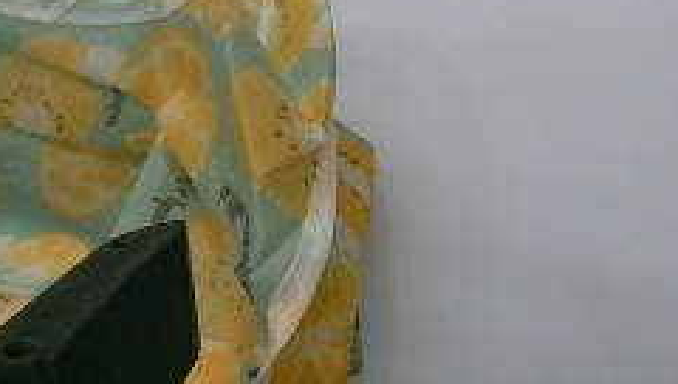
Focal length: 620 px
Which is closer: point (x=329, y=317), point (x=159, y=379)?
Answer:
point (x=159, y=379)
What's the distance to point (x=368, y=368) from the camera position in mm?
Answer:
172
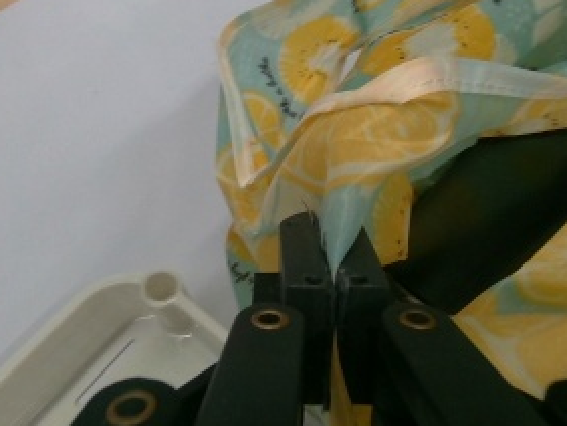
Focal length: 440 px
Which is closer: point (x=144, y=267), point (x=101, y=69)?
Answer:
point (x=144, y=267)
What's the distance to point (x=329, y=259) from the camera position in mm?
Answer:
90
